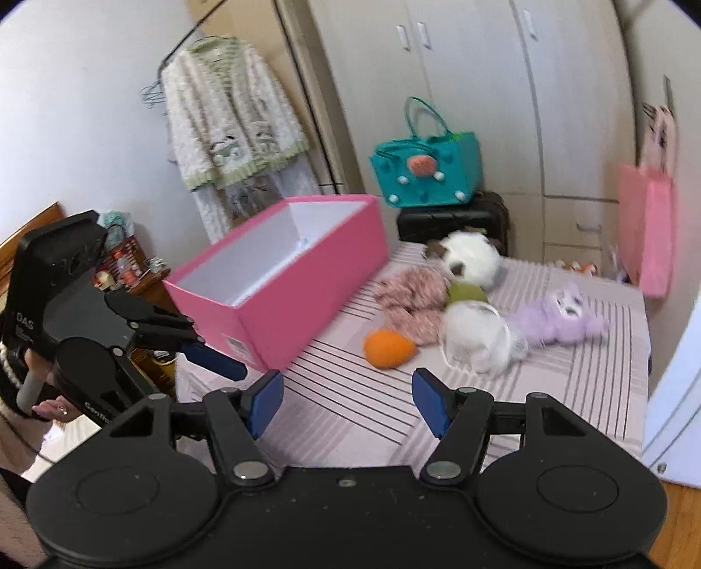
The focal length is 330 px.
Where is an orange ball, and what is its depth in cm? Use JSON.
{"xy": [385, 348], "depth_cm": 33.5}
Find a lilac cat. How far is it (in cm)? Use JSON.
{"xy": [563, 318], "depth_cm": 28.5}
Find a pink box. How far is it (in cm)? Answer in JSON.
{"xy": [271, 285], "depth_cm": 34.6}
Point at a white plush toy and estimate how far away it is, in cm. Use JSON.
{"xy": [468, 255], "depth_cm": 38.2}
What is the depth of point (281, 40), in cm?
108.0
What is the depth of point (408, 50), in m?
0.84
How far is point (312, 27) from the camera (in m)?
1.05
